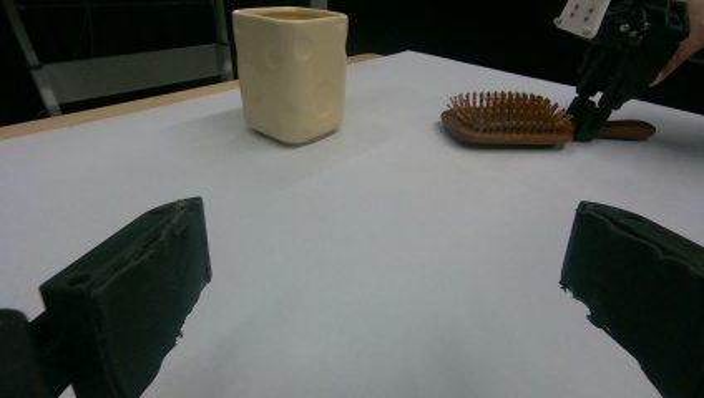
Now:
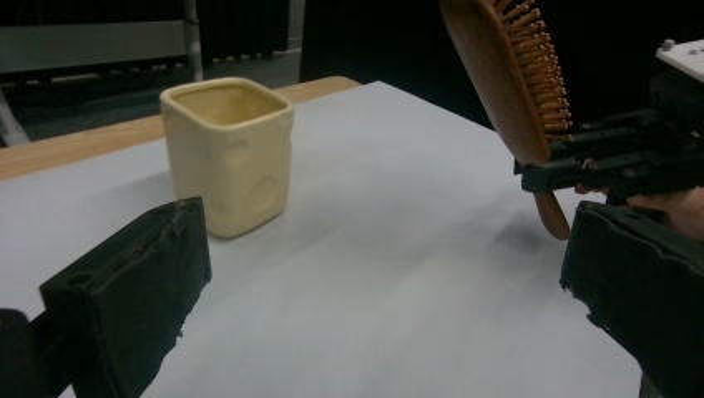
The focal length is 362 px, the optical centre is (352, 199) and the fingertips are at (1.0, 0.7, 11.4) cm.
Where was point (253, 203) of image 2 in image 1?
[316, 107]
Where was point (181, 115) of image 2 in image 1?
[250, 18]
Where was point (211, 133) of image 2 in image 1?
[280, 27]
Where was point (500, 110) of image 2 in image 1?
out of view
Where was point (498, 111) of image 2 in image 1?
out of view
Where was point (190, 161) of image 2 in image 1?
[258, 68]
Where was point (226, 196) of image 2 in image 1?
[294, 94]
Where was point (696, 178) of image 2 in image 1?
out of view
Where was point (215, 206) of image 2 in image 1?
[281, 107]
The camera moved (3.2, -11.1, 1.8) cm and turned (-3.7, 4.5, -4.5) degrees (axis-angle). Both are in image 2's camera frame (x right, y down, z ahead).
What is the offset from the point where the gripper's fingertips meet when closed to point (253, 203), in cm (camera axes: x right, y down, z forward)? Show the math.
In image 1: (316, 107)
Lens distortion: small
Corrected for the turn = (316, 107) rotated by (3.7, -4.5, 4.5) degrees = (295, 77)
Shift in y = 77 − 203 = -126 px
Pixels from centre = 77 − 199 = -122 px
Depth = (focal length × move down − pixels from centre × move ahead) ÷ shift = (362 × (-11.1) − (-122) × 1.8) ÷ (-126) = (-4018.2 − (-219.6)) ÷ (-126) = -3798.6 ÷ (-126) = 30.1 cm
Right of the camera = (x − centre x) × depth ÷ focal length = (253 − 352) × 30.1 ÷ 362 = -8.2 cm
Down from the camera = (y − centre y) × depth ÷ focal length = (203 − 199) × 30.1 ÷ 362 = 0.3 cm
From the fingertips = (right, down, depth) − fingertips = (-8.2, 0.3, 30.1) − (1.0, 0.7, 11.4) = (-9.2, -0.4, 18.7) cm
Between the fingers? no
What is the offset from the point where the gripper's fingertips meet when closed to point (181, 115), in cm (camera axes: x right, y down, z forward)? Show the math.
In image 1: (250, 18)
Lens distortion: small
Corrected for the turn = (250, 18) rotated by (3.7, -4.5, 4.5) degrees = (231, -26)
Shift in y = -26 − 115 = -141 px
Pixels from centre = -26 − 199 = -225 px
Depth = (focal length × move down − pixels from centre × move ahead) ÷ shift = (362 × (-11.1) − (-225) × 1.8) ÷ (-141) = (-4018.2 − (-405)) ÷ (-141) = -3613.2 ÷ (-141) = 25.6 cm
Right of the camera = (x − centre x) × depth ÷ focal length = (181 − 352) × 25.6 ÷ 362 = -12.1 cm
Down from the camera = (y − centre y) × depth ÷ focal length = (115 − 199) × 25.6 ÷ 362 = -5.9 cm
From the fingertips = (right, down, depth) − fingertips = (-12.1, -5.9, 25.6) − (1.0, 0.7, 11.4) = (-13.1, -6.6, 14.2) cm
Between the fingers? no
